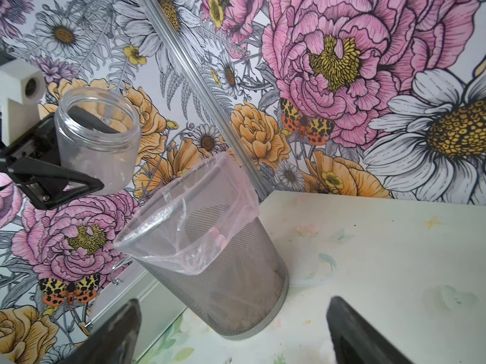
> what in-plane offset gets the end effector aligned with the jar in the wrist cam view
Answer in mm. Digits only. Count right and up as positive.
(-153, +24)
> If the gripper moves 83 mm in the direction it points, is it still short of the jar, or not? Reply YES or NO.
YES
